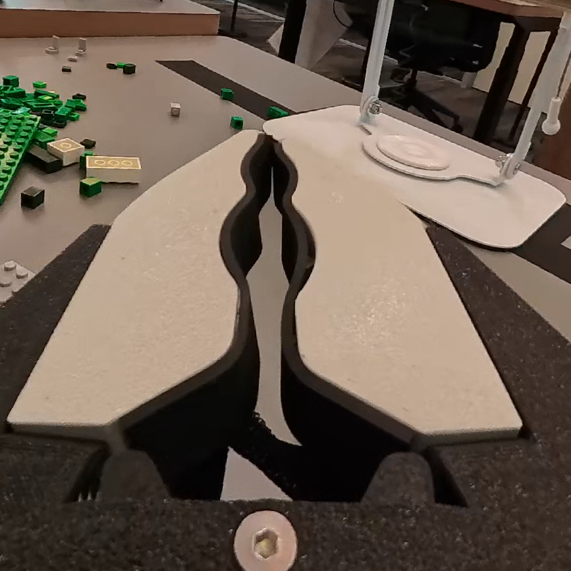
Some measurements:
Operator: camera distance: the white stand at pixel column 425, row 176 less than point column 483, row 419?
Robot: no
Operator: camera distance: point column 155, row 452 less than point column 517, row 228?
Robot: yes
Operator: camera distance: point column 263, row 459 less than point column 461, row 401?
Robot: no
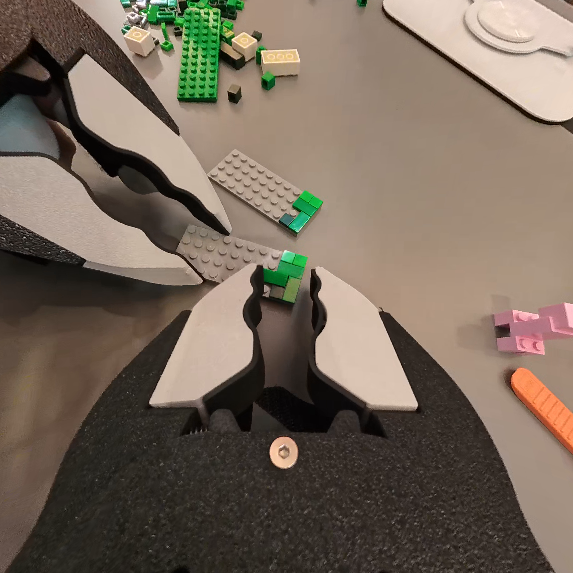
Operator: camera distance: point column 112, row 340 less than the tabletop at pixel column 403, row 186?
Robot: yes
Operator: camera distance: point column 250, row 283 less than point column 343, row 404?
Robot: no
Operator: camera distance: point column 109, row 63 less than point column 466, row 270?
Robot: yes
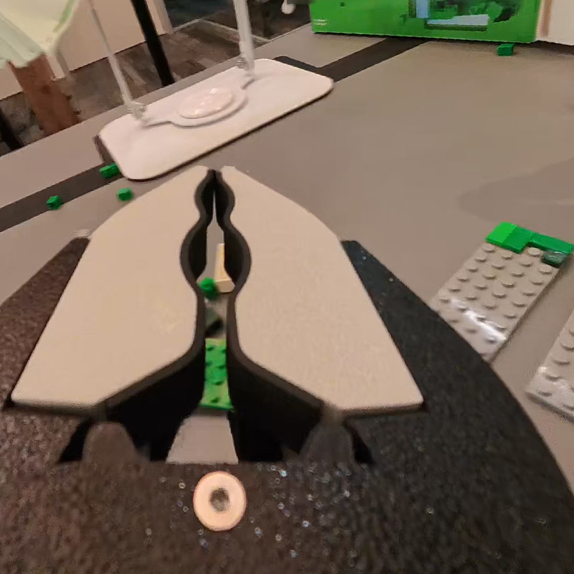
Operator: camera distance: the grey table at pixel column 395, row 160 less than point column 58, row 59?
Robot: yes
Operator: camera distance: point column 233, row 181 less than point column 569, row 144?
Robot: yes
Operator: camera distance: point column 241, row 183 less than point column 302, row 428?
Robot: no
